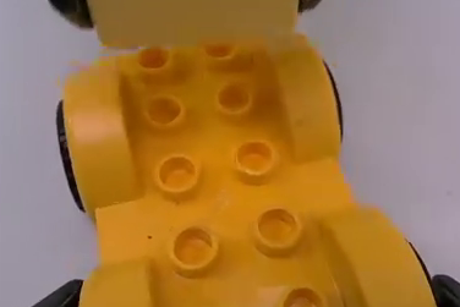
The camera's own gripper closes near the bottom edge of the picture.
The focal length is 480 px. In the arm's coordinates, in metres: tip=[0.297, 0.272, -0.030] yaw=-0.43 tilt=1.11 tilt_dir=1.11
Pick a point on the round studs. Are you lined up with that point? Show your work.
Round studs: at (196, 251)
Spot straight below the gripper: (260, 306)
Gap right in the picture: about -0.012 m
Gap up in the picture: about 0.005 m
Picture right, in the arm's axes = (cos(yaw), sin(yaw)) = (cos(-0.43), sin(-0.43)) = (0.909, -0.417)
Picture up, in the arm's axes = (-sin(yaw), cos(yaw)) = (0.417, 0.909)
Move = gap right * picture right + gap up * picture up = -0.012 * (0.909, -0.417) + 0.005 * (0.417, 0.909) = (-0.009, 0.010) m
Target = tip + move = (0.297, 0.272) + (-0.009, 0.010) = (0.288, 0.282) m
Distance to move = sqrt((-0.009)^2 + 0.010^2) = 0.013 m
Lined up (within 0.02 m)? 0.013 < 0.02, so yes
